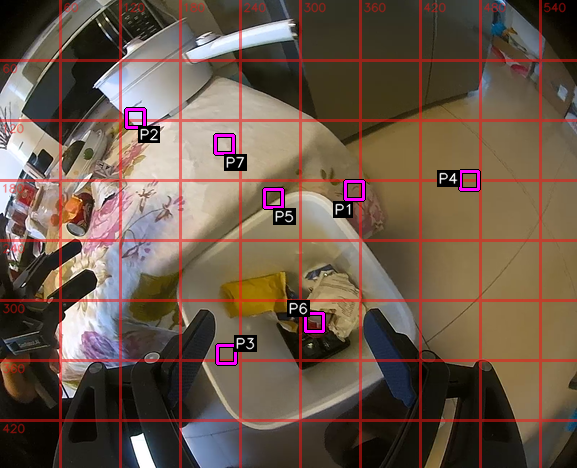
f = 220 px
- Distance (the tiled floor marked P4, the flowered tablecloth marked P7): 61.9 centimeters
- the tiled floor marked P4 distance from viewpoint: 44.4 centimeters
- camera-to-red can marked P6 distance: 36.0 centimeters
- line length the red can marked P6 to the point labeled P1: 22.1 centimeters
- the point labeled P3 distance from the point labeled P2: 47.7 centimeters
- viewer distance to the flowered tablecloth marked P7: 24.9 centimeters
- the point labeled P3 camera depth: 26.6 centimeters
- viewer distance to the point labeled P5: 25.0 centimeters
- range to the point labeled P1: 30.4 centimeters
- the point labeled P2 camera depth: 31.0 centimeters
